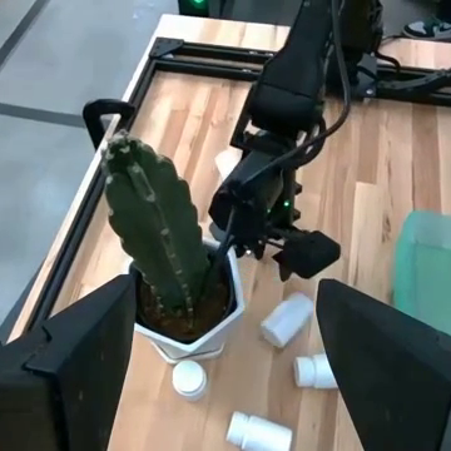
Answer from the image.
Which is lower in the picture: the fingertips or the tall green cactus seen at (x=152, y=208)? the fingertips
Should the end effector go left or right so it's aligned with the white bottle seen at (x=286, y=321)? right
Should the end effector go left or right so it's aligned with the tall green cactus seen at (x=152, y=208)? left
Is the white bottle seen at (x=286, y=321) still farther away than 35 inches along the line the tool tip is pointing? no
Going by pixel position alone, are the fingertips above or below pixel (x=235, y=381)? above
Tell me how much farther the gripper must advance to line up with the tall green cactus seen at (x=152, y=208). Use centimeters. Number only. 18.9
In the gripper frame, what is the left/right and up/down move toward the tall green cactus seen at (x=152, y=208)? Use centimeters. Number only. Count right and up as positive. [-4.3, -3.2]
